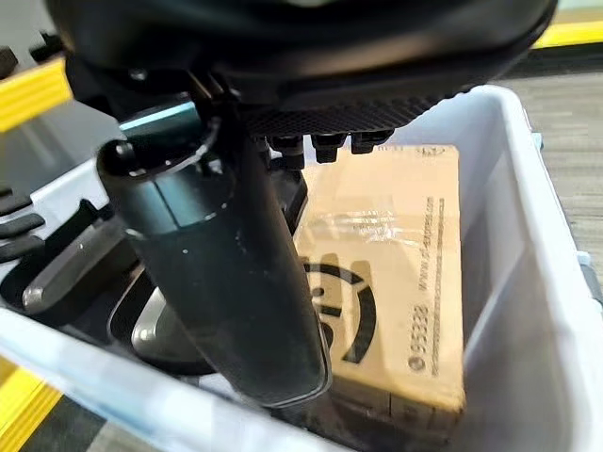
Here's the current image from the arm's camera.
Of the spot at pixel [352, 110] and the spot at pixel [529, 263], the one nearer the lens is the spot at pixel [352, 110].
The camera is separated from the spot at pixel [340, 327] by 17.0 cm.
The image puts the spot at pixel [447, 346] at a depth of 15.0 cm.
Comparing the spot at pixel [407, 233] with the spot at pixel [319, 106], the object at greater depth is the spot at pixel [407, 233].
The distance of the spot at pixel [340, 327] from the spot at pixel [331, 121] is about 13.2 cm.
